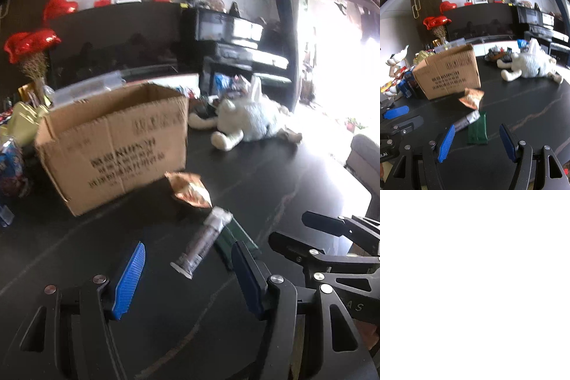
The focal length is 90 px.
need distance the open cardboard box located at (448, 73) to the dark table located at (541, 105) 32.5 centimeters.
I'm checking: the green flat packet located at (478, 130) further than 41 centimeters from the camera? No.
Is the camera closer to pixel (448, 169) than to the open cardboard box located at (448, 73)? Yes.
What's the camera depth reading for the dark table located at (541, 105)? 22.9 centimeters.
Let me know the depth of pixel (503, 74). 33.9 centimeters.
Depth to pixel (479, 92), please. 30.7 centimeters.
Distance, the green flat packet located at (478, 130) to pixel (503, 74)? 23.7 centimeters.
